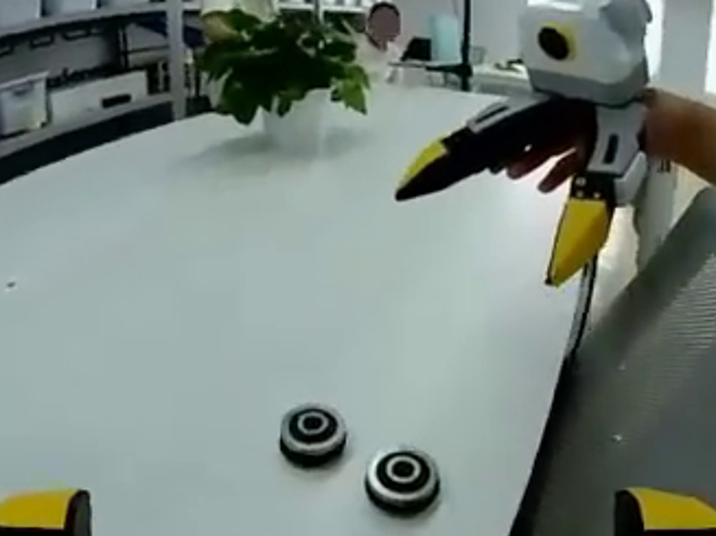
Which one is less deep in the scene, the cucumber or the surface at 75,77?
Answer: I don't see the cucumber anywhere in the frame.
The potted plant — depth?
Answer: The depth of the potted plant is 83.5 centimetres.
